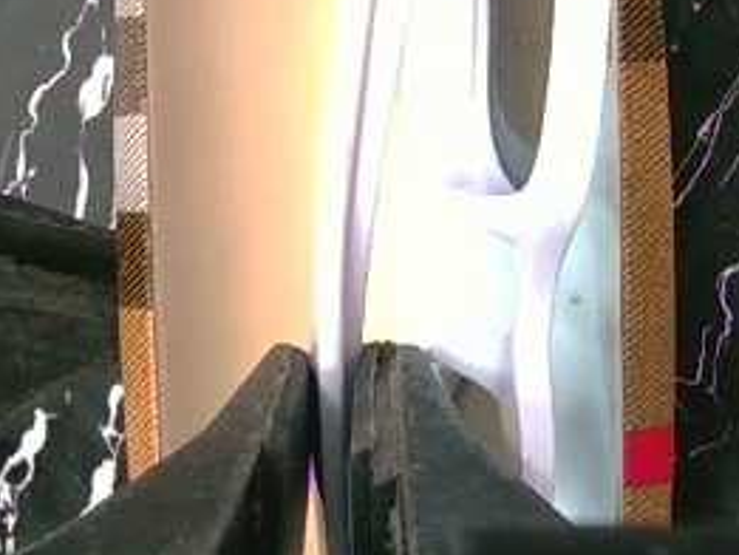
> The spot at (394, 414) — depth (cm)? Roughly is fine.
11
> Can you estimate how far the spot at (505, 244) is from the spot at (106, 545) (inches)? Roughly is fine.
3
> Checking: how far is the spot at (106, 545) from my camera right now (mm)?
80
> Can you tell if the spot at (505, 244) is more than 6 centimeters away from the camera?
Yes.
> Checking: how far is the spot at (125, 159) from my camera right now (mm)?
188
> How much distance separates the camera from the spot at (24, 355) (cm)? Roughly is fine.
19
